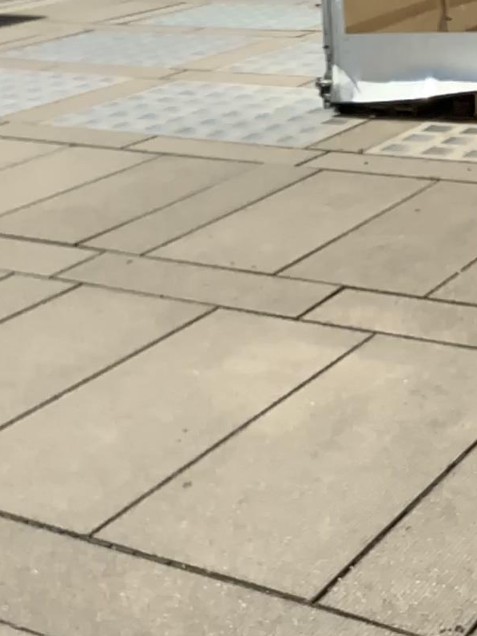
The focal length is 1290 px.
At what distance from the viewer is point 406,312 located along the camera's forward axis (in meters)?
4.95

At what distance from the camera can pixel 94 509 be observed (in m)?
3.77

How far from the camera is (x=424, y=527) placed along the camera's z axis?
349 centimetres

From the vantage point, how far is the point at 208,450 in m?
4.04

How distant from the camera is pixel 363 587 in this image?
3.24 metres

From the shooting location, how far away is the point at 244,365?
15.1 feet
